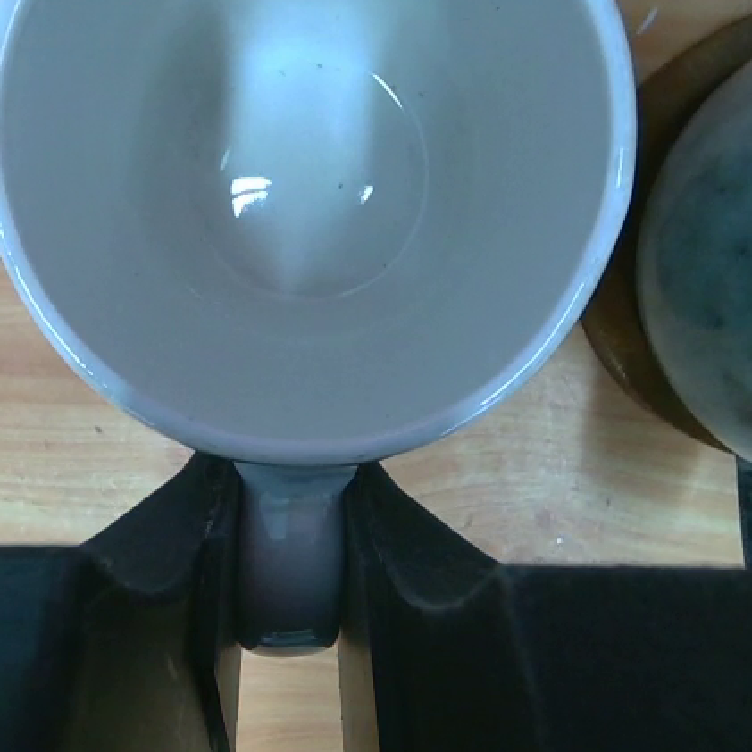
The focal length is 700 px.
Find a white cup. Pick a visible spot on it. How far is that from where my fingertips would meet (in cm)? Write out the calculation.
Where the fingertips would meet: at (293, 441), depth ≈ 14.9 cm
White cup: at (308, 161), depth ≈ 14.2 cm
Forward = object depth - fingertip depth = 14.2 - 14.9 = -0.7 cm
Right of the fingertips ≈ 0.3 cm
Down from the fingertips ≈ -5.8 cm
Distance = √(forward² + right² + down²) = √((-0.7)² + 0.3² + (-5.8)²) = 5.8 cm
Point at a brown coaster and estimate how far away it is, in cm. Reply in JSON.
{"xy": [672, 93], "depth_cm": 16.1}
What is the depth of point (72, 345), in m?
0.085
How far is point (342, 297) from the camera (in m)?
0.136
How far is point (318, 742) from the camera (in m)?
0.201
